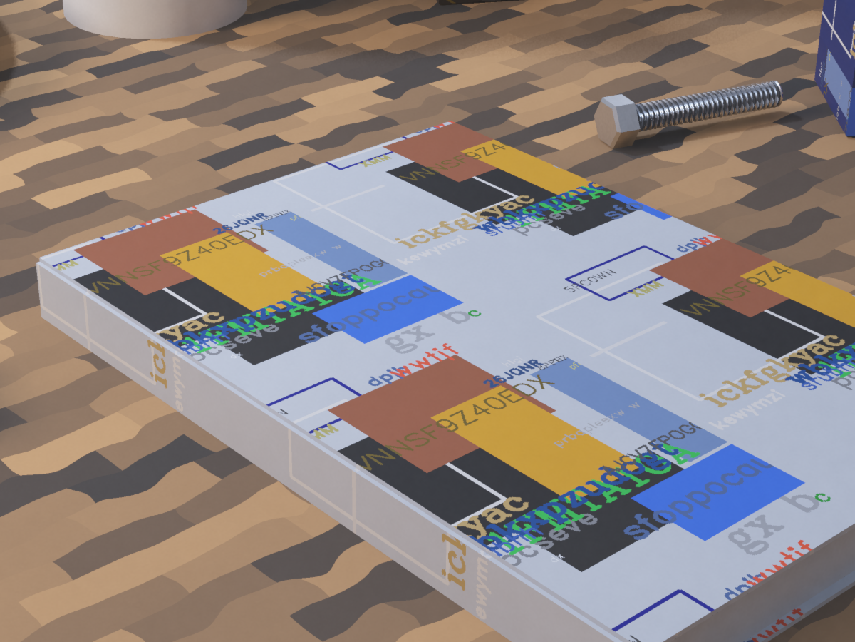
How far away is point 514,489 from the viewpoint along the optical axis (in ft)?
1.062

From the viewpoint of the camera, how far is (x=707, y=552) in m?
0.307

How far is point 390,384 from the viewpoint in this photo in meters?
0.355

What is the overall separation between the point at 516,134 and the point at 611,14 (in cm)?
10.9

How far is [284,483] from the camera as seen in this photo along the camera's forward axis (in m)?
0.350

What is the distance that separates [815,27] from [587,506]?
31.3 centimetres

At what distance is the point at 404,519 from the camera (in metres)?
0.323

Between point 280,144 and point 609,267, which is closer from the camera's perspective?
point 609,267

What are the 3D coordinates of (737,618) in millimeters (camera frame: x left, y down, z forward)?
(-52, 50, 304)

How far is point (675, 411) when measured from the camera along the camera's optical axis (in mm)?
348

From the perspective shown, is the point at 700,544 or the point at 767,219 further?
the point at 767,219

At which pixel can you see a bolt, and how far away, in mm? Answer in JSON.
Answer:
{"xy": [635, 119], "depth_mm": 494}

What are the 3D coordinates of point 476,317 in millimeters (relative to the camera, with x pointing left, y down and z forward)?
(-10, -1, 380)

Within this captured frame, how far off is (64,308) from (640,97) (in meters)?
0.205

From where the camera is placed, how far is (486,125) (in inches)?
20.13

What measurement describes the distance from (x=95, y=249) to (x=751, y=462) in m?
0.159

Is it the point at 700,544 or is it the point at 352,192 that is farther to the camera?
the point at 352,192

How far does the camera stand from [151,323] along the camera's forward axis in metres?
0.377
